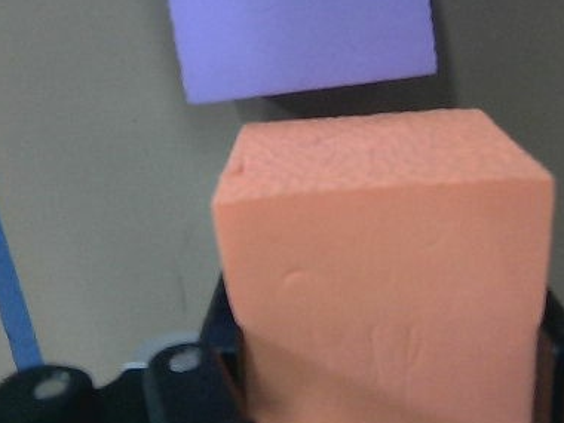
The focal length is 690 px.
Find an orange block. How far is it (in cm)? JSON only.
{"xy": [385, 236], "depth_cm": 11.5}
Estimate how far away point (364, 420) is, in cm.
12.6
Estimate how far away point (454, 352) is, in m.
0.121
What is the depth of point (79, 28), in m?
0.224
